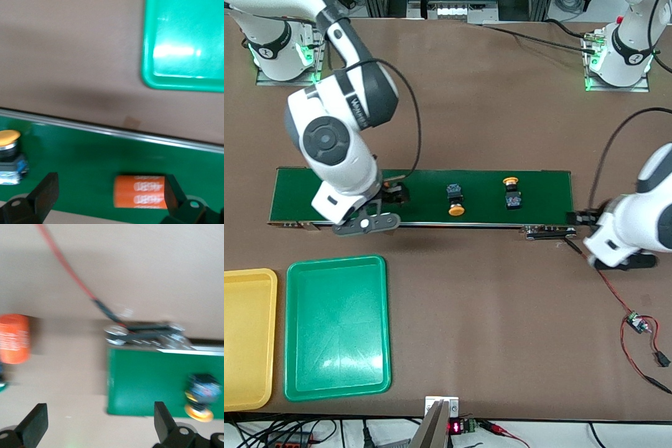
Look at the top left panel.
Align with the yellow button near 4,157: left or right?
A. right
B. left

B.

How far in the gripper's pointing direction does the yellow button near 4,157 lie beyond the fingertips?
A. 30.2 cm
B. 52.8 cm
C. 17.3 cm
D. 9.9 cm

D.

